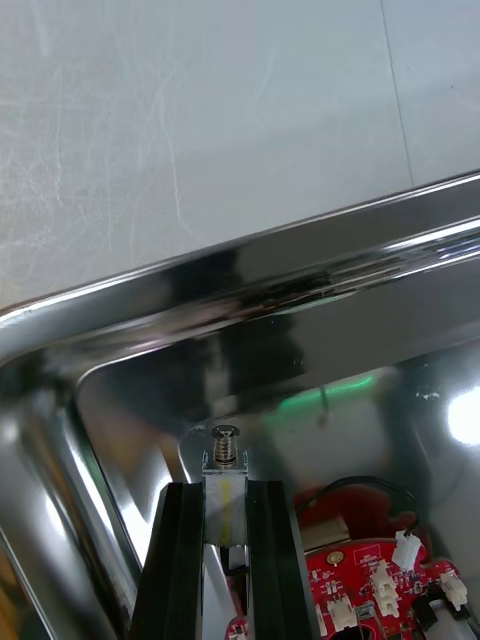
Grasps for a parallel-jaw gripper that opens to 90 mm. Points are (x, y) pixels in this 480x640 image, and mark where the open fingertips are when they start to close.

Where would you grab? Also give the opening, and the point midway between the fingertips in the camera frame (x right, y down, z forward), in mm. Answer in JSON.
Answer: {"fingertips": [[353, 576], [414, 583]], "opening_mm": 25, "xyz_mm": [55, 96, 138]}

